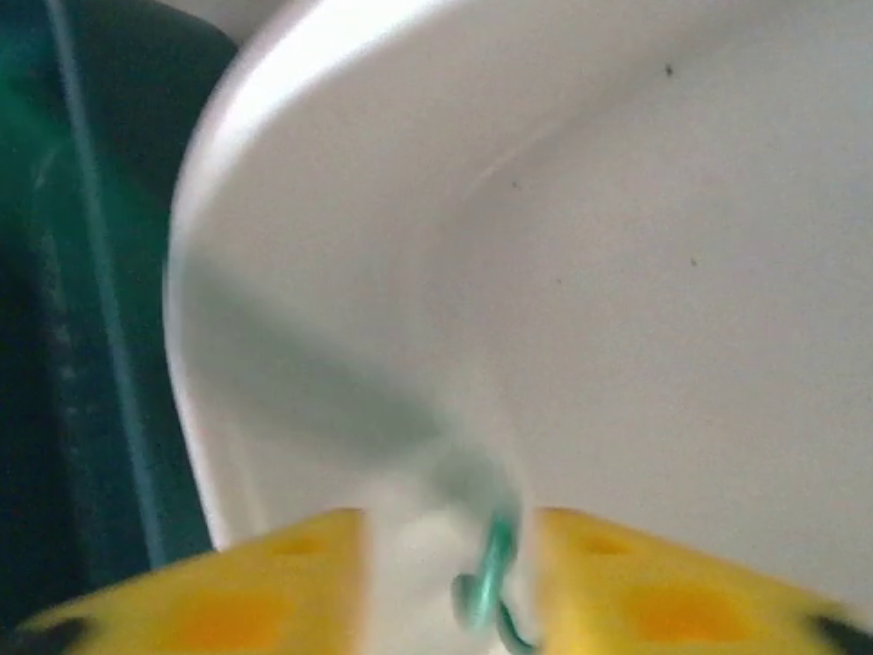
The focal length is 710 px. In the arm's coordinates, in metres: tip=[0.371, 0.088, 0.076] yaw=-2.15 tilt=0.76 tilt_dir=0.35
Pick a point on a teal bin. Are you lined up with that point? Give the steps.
Teal bin: at (38, 92)
Spot straight below the gripper: (638, 444)
Offset right in the picture ≈ -0.205 m
Offset up in the picture ≈ 0.096 m
Picture right, in the arm's axes = (cos(yaw), sin(yaw)) = (cos(-2.15), sin(-2.15)) = (-0.547, -0.837)
Picture up, in the arm's axes = (-sin(yaw), cos(yaw)) = (0.837, -0.547)
Move = offset right × picture right + offset up × picture up = -0.205 × (-0.547, -0.837) + 0.096 × (0.837, -0.547) = (0.192, 0.119) m
Goal = tip + move = (0.371, 0.088) + (0.192, 0.119) = (0.563, 0.207) m
Distance to move = √(0.192² + 0.119²) = 0.226 m
Lined up (within 0.02 m)? 0.226 ≥ 0.02, so no
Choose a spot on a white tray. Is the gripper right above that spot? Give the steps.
White tray: at (632, 147)
Spot straight below the gripper: (638, 444)
Offset right in the picture ≈ -0.001 m
Offset up in the picture ≈ 0.060 m
Picture right, in the arm's axes = (cos(yaw), sin(yaw)) = (cos(-2.15), sin(-2.15)) = (-0.547, -0.837)
Picture up, in the arm's axes = (-sin(yaw), cos(yaw)) = (0.837, -0.547)
Move = offset right × picture right + offset up × picture up = -0.001 × (-0.547, -0.837) + 0.060 × (0.837, -0.547) = (0.051, -0.032) m
Goal = tip + move = (0.371, 0.088) + (0.051, -0.032) = (0.422, 0.056) m
Distance to move = √(0.051² + (-0.032)²) = 0.060 m
Lined up (within 0.02 m)? 0.060 ≥ 0.02, so no
